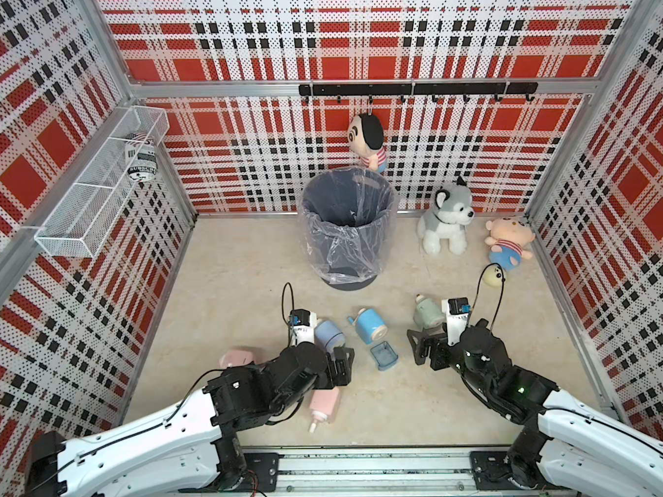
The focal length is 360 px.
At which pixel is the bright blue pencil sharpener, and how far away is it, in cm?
(371, 324), 90.1 cm
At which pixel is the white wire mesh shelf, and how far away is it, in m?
(117, 166), 0.816 m
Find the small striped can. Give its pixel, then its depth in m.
(141, 163), 0.779 m
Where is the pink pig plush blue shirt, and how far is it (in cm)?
(509, 238), 108.0 cm
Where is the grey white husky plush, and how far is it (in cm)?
(447, 220), 102.6 cm
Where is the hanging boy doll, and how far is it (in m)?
(371, 151), 0.948 m
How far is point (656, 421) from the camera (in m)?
0.786
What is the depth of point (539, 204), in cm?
120.5
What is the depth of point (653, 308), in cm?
79.2
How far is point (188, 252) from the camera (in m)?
1.150
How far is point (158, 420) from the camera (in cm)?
47.1
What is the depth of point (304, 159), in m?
1.126
